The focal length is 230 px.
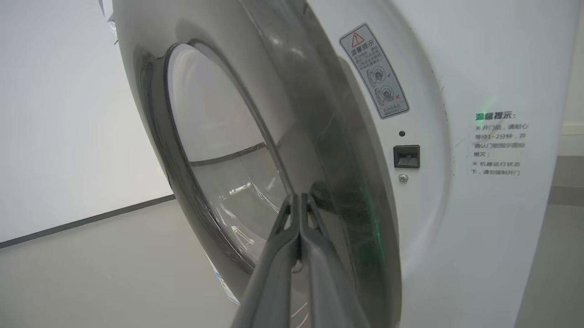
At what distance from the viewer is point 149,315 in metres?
0.67

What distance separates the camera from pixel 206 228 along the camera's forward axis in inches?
15.36

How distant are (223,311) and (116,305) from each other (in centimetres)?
41.3

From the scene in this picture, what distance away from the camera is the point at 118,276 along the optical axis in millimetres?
866

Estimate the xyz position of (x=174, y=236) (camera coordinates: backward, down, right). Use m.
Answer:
(-1.047, 0.340, -0.545)

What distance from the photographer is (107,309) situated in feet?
2.37

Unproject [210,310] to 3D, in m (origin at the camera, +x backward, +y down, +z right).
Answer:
(-0.637, 0.423, -0.230)

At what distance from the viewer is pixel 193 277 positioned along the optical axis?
781 millimetres

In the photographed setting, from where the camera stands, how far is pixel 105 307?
0.73m

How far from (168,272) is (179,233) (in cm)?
25.4

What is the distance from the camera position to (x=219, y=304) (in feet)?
2.14

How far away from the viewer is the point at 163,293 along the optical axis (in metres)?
0.74
